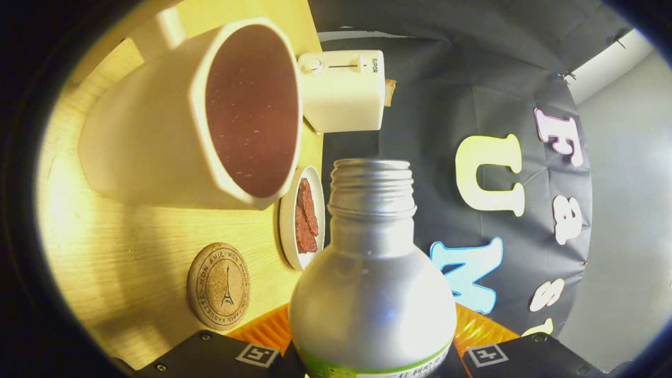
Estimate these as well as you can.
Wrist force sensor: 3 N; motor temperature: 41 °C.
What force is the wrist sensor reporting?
The wrist force sensor is reporting 3 N.
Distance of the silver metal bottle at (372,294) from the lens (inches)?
2.5 inches
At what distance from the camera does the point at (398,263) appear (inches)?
2.8 inches
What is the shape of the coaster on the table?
Round and flat
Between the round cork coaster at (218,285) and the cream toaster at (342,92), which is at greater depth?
The cream toaster
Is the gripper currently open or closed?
The gripper is partly open, with its fingers on either side of a metal bottle.
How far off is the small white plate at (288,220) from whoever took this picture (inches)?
13.0 inches
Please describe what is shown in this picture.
A silver metal bottle is positioned between the orange fingers of a gripper, near a wooden table holding a cream cup, a toaster, a plate of reddish-brown food and a coaster, with colourful letters on a dark backdrop.
